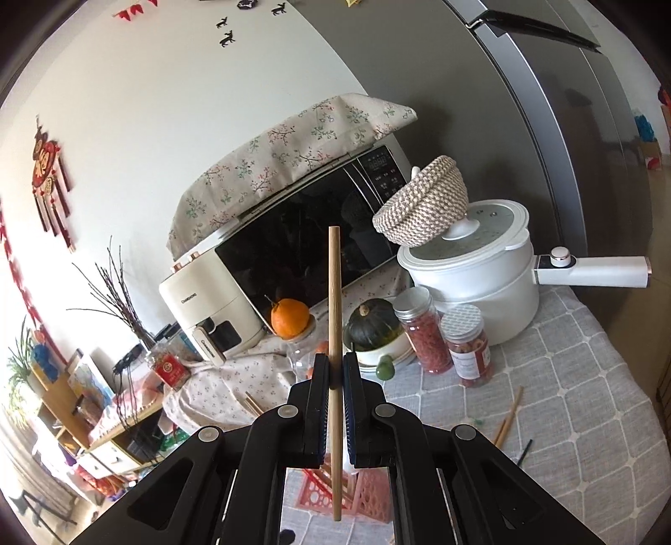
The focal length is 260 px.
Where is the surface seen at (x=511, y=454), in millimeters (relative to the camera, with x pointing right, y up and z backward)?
(211, -194, -216)

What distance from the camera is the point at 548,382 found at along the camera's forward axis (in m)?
0.253

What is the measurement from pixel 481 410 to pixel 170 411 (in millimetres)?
841

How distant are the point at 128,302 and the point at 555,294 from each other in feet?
4.148

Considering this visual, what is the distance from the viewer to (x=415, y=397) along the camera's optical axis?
15.07 inches

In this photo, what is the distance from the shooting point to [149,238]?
76.0cm

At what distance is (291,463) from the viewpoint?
0.067m

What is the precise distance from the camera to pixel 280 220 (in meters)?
0.521

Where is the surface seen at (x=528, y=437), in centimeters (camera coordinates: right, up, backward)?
(23.6, -17.6, -21.7)

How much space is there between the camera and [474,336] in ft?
0.946

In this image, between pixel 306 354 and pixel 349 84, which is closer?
pixel 306 354

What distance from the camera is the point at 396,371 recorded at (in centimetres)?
45.5

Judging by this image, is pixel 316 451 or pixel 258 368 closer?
pixel 316 451

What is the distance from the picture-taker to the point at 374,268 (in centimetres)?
59.1

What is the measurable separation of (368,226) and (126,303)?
0.928 meters

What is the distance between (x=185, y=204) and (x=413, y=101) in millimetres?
624

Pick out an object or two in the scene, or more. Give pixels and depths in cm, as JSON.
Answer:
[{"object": "microwave", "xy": [302, 247], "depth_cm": 55.2}, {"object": "woven basket", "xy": [424, 206], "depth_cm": 33.0}, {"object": "white pot", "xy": [474, 285], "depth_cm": 31.1}, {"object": "holder", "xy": [361, 499], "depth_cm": 20.4}]

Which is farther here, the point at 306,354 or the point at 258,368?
the point at 258,368
